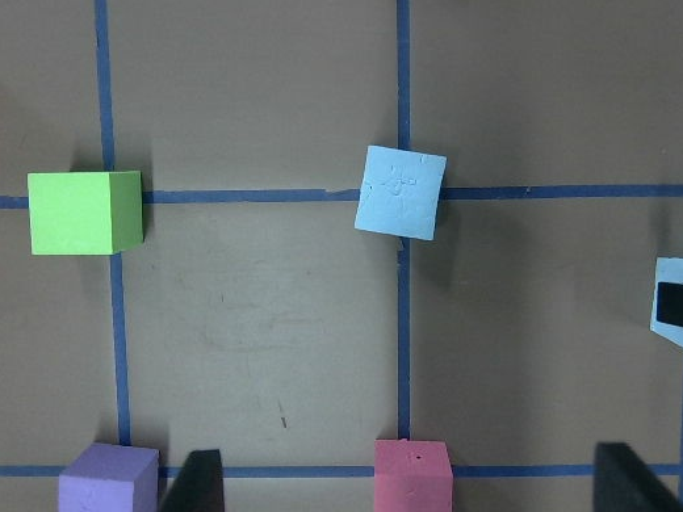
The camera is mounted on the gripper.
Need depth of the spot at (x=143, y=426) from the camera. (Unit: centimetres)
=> 53.2 centimetres or so.
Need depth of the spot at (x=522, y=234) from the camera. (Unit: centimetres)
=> 49.4 centimetres or so.
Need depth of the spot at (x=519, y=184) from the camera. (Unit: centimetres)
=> 48.9 centimetres or so.
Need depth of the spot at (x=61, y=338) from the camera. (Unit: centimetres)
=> 52.5 centimetres or so.
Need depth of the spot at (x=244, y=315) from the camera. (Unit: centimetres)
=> 51.5 centimetres or so.
